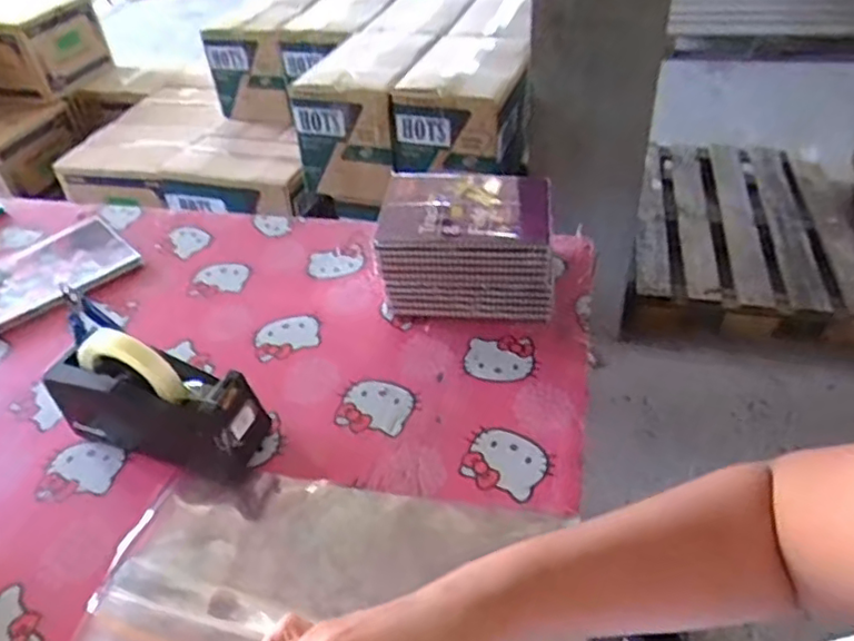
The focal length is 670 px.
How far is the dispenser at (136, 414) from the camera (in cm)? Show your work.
Edges: (48, 369), (266, 438)
Real span ≈ 22.6 cm
Apparent span = √((266 − 48)² + (438 − 369)²) = 229 px
Depth = focal length × real span / apparent span = 670 × 22.6 / 229 = 66.1 cm
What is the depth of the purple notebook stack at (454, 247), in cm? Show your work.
Edges: (374, 247), (552, 248)
Real span ≈ 21.8 cm
Apparent span = √((552 − 374)² + (248 − 247)²) = 178 px
Depth = focal length × real span / apparent span = 670 × 21.8 / 178 = 82.1 cm
